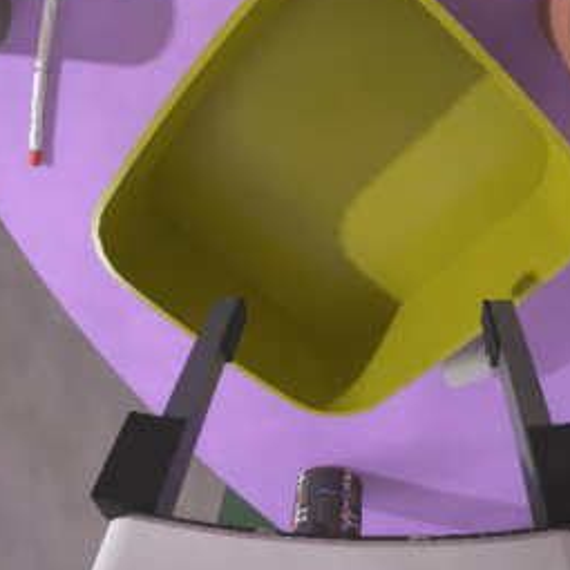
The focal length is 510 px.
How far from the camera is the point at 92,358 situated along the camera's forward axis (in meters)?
0.73

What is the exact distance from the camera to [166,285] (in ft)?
1.01

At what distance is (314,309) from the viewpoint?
1.216 feet

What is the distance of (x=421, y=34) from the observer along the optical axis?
0.25m

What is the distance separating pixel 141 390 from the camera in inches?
18.41

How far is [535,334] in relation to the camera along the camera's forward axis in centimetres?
35.6

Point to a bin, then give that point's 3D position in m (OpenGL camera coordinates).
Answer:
(343, 184), at (0.036, 0.062, -0.310)

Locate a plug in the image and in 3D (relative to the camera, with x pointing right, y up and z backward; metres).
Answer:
(468, 363), at (0.129, -0.059, -0.349)

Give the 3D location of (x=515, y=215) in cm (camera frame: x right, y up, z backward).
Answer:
(14.4, 4.1, -29.4)

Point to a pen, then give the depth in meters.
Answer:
(43, 72), 0.300 meters

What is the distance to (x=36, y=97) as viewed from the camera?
30.9 cm

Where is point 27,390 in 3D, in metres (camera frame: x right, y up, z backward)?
(-0.338, -0.145, -0.607)

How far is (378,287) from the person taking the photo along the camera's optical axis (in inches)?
13.77
